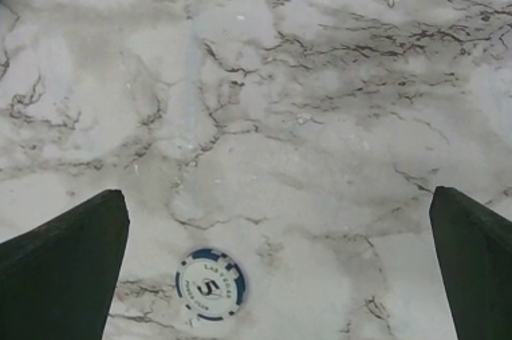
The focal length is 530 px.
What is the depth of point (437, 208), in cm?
14.2
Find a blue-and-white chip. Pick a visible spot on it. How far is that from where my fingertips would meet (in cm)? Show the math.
Where the fingertips would meet: pixel (278, 202), depth ≈ 14.9 cm
Blue-and-white chip: pixel (208, 280), depth ≈ 28.5 cm
Ahead = object depth - fingertip depth = 28.5 - 14.9 = 13.6 cm
Right of the fingertips ≈ -4.3 cm
Down from the fingertips ≈ 6.0 cm
Distance = √(ahead² + right² + down²) = √(13.6² + (-4.3)² + 6.0²) = 15.5 cm
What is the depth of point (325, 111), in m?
0.251
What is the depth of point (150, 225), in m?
0.297
